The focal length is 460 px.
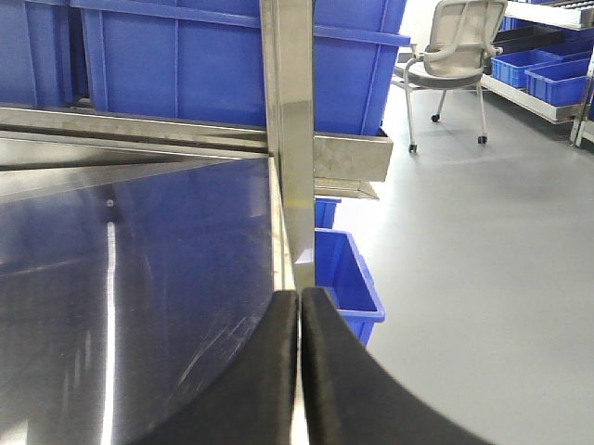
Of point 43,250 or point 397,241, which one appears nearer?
point 43,250

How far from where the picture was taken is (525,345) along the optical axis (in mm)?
1382

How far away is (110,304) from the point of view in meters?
0.348

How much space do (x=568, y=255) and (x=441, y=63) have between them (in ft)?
4.344

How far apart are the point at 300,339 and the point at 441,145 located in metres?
2.895

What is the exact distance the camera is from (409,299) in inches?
61.96

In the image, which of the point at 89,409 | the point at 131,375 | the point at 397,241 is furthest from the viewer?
the point at 397,241

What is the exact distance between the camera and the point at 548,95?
2799 millimetres

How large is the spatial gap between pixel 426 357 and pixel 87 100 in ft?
3.654

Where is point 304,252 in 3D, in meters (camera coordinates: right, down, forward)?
(0.014, 0.070, 0.722)

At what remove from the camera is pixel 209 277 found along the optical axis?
15.00 inches

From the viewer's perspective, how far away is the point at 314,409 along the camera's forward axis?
0.257ft

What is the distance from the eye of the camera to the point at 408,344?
1393 mm

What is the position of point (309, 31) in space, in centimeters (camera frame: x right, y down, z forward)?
(1.7, -21.8, 57.0)

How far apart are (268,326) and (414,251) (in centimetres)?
179.9

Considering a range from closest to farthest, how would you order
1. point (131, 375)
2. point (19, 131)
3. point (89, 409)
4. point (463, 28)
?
1. point (89, 409)
2. point (131, 375)
3. point (19, 131)
4. point (463, 28)

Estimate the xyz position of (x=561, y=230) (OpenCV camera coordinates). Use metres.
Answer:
(1.111, 0.092, 1.945)

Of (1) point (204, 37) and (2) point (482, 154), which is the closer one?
(1) point (204, 37)

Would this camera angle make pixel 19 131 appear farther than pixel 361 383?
Yes

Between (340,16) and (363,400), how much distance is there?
2.198 feet

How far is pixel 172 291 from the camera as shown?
363mm

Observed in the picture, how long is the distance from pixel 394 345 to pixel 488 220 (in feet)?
2.988

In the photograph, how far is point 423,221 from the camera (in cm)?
203.2
